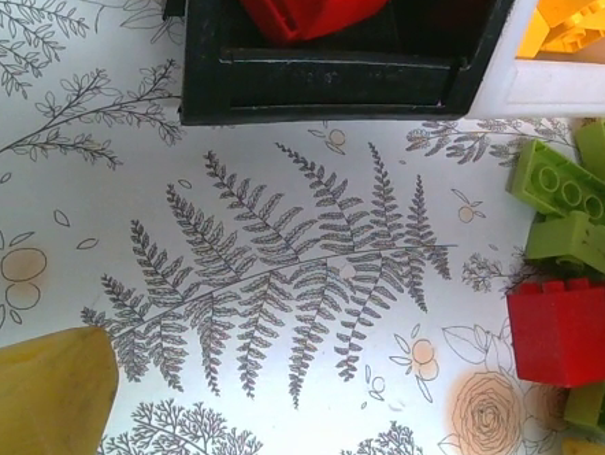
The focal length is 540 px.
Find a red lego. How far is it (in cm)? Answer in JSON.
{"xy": [560, 322], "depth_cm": 22.7}
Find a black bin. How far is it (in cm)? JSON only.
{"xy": [414, 62], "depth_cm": 20.9}
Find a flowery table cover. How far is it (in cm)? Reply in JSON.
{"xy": [296, 285], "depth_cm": 21.2}
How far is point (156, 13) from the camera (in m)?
0.215
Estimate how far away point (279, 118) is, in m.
0.196
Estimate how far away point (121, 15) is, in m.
0.208
